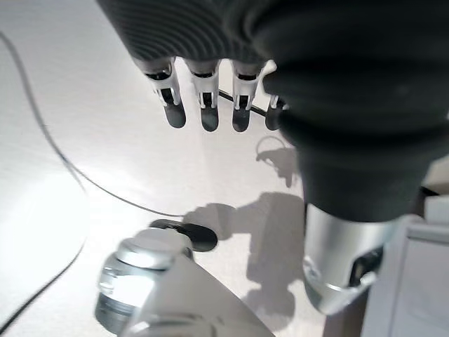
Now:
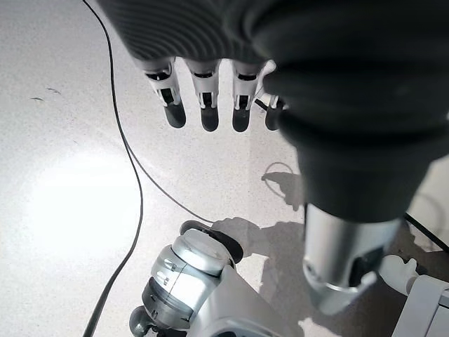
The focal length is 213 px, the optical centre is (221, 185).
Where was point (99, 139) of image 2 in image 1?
[34, 160]
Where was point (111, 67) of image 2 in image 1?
[27, 79]
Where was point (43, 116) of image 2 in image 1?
out of view
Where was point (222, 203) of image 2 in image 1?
[185, 195]
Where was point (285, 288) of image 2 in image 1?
[266, 260]
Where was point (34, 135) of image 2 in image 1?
out of view
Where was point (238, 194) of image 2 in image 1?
[199, 181]
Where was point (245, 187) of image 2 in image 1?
[204, 172]
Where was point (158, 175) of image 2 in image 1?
[109, 182]
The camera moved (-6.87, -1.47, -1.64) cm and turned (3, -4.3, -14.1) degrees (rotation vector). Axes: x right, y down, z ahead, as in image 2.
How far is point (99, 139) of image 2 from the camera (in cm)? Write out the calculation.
In image 1: (34, 160)
Lens distortion: small
Without the rotation = (34, 160) rotated by (-3, 4.3, 14.1) degrees = (71, 132)
Parallax in x = 71 - 99 = -28 px
Pixels from centre = 71 - 221 = -150 px
Depth = (focal length * move right - pixels from centre * move ahead) / parallax = (213 * (-6.87) - (-150) * (-1.64)) / (-28) = (-1463.31 - 246) / (-28) = -1709.31 / (-28) = 61.0 cm
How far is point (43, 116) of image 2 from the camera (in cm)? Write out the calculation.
In image 1: out of view, so can't triangulate
Depth ≈ 62.0 cm
